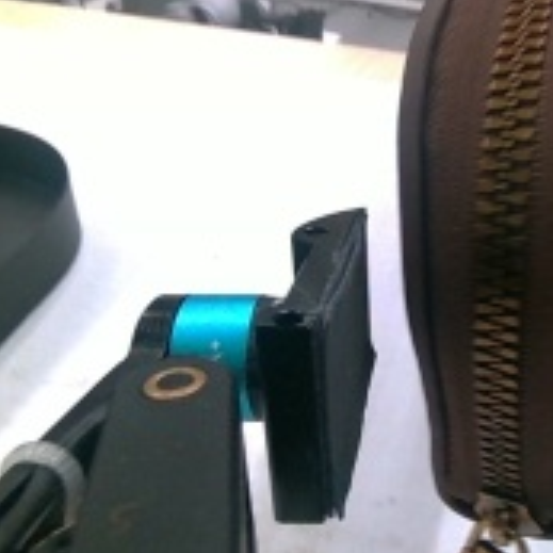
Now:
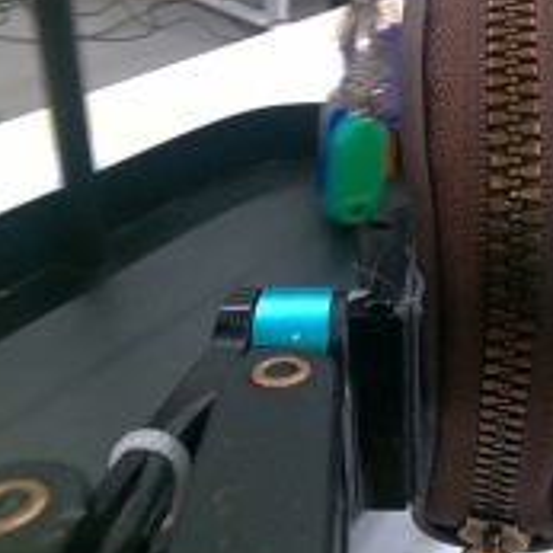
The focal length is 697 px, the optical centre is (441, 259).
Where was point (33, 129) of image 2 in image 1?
out of view
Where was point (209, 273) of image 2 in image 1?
out of view
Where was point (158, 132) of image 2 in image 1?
out of view
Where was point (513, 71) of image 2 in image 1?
moved
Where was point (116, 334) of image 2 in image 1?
out of view
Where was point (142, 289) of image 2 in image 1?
out of view
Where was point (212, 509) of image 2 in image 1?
on the gripper
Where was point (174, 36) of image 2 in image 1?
out of view
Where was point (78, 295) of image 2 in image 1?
out of view
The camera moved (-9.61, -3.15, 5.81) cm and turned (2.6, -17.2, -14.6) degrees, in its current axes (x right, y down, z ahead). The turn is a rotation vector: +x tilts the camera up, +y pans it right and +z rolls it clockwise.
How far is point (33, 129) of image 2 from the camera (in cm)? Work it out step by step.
Match in image 1: out of view, so can't triangulate
Depth by eye ≈ 36.5 cm
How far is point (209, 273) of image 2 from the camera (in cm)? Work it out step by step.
Match in image 1: out of view, so can't triangulate
Depth by eye ≈ 26.9 cm
